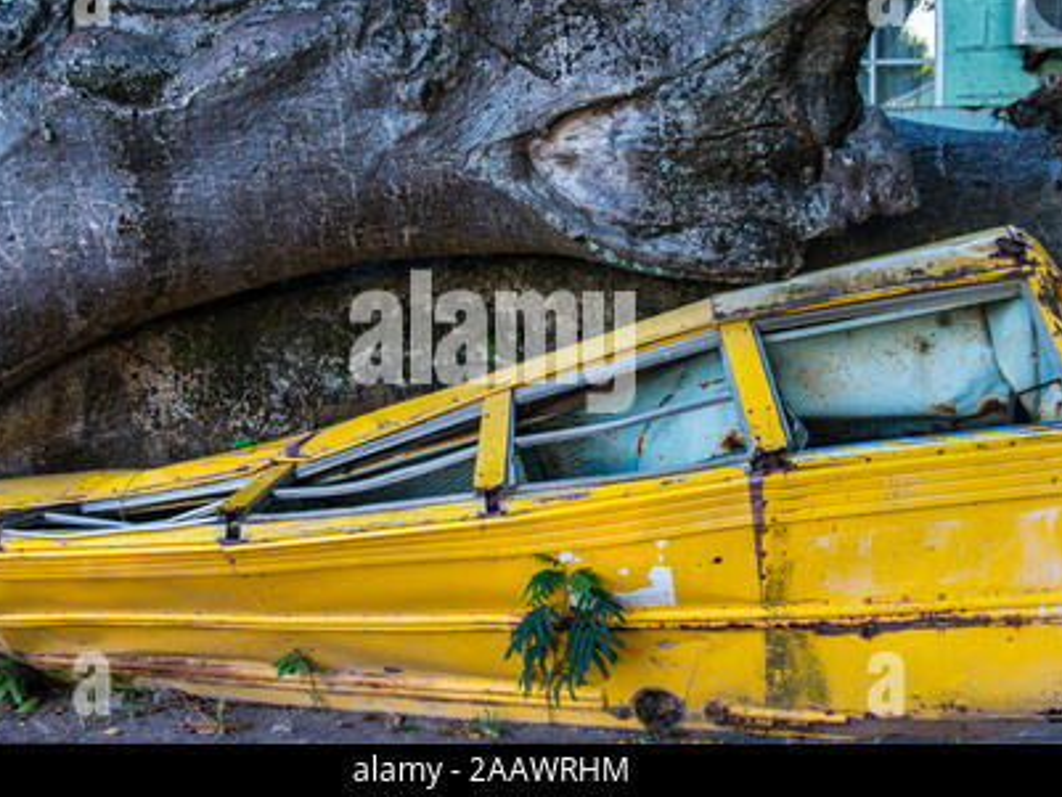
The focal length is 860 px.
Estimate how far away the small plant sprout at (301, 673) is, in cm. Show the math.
Endpoints: (276, 659), (322, 702)
True size ≈ 20.5 cm
Size in the image = √((322 − 276)² + (702 − 659)²) = 63 px
Distance = focal length × true size ÷ size in the image = 860 × 20.5 ÷ 63 = 279.8 cm
